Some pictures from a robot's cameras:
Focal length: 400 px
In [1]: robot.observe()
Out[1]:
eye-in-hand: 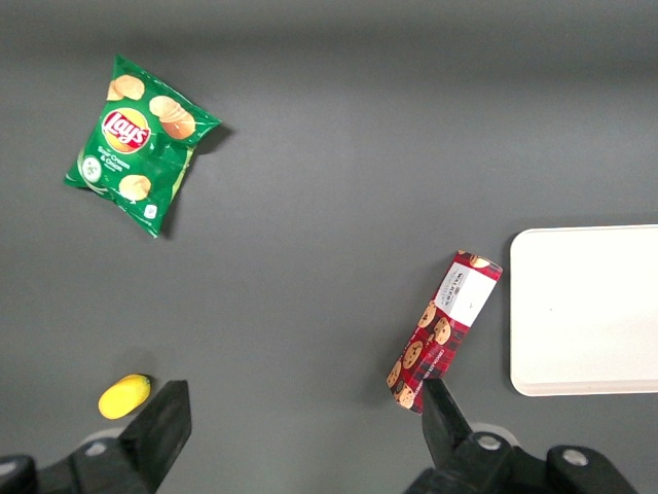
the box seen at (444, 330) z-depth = 535 mm
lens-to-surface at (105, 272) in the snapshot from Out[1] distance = 605 mm
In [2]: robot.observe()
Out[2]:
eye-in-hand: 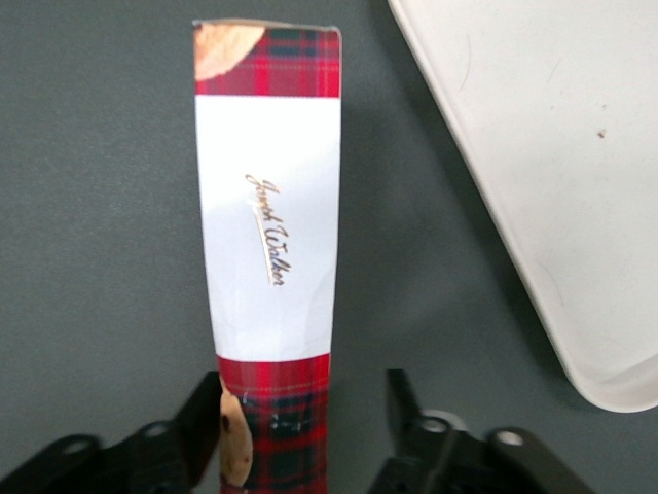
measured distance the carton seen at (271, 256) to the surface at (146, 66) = 117 mm
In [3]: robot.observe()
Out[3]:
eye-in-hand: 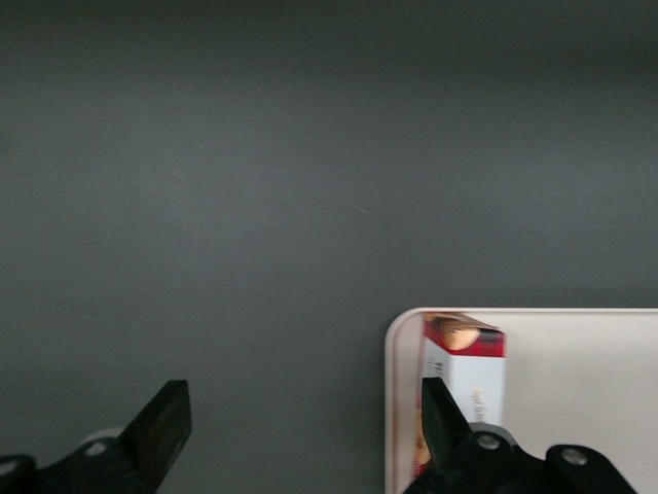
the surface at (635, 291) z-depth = 381 mm
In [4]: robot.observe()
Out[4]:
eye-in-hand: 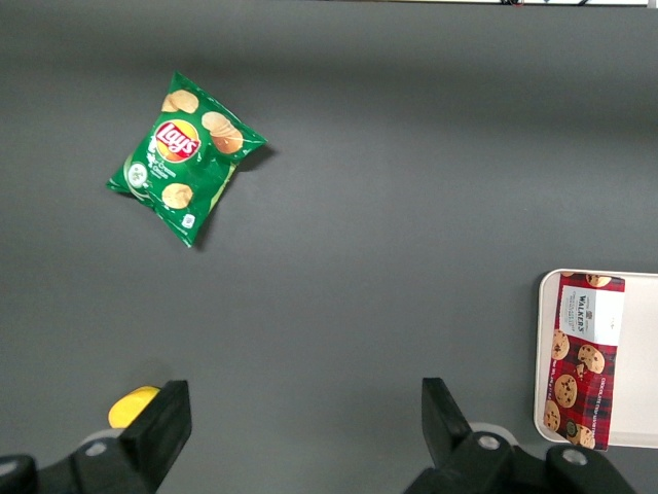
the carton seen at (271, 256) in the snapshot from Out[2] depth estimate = 115 mm
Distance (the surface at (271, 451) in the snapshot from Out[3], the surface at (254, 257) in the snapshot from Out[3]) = 194 mm
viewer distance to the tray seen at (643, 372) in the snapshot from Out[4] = 608 mm
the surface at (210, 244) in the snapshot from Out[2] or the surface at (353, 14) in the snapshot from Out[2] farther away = the surface at (353, 14) in the snapshot from Out[2]
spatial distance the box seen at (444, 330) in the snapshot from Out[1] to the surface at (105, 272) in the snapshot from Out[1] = 508 mm
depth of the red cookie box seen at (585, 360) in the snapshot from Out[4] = 534 mm
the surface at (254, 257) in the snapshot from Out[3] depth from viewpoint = 363 mm
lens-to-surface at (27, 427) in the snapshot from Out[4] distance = 598 mm
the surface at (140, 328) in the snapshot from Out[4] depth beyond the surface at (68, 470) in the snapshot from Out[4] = 500 mm
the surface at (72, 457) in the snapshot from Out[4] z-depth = 102 mm
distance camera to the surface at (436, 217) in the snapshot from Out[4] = 600 mm
